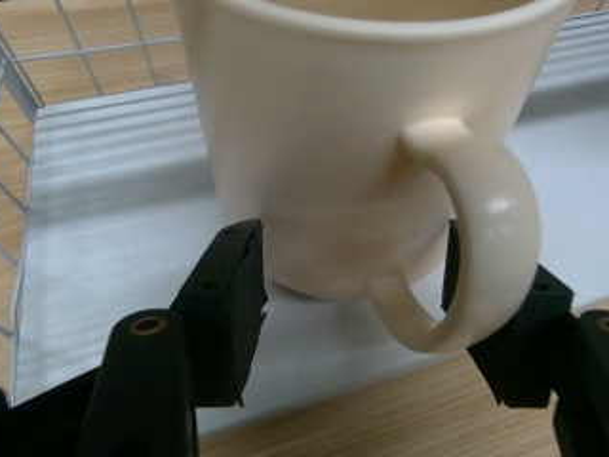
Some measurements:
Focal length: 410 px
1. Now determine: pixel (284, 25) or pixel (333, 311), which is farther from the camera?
Pixel (333, 311).
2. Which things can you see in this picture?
I can see a cream mug, a white surface, grey wire mesh, black gripper fingers and a light wood-grain surface.
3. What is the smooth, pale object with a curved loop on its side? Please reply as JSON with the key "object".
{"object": "mug"}
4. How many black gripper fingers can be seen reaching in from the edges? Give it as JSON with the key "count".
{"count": 2}
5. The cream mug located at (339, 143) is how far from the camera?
70mm.
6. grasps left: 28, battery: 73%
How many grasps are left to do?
There are 28 grasps left.
